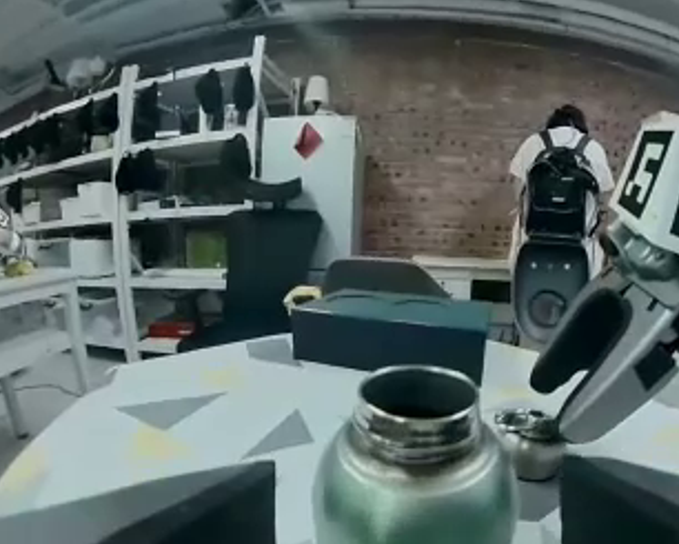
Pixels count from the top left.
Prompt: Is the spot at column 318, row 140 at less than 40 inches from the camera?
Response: nope

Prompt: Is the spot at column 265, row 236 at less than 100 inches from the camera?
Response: yep

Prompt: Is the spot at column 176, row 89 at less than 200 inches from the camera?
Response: yep

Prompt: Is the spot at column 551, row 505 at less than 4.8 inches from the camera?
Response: nope

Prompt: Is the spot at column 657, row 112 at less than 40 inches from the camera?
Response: nope

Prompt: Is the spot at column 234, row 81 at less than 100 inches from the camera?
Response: yep

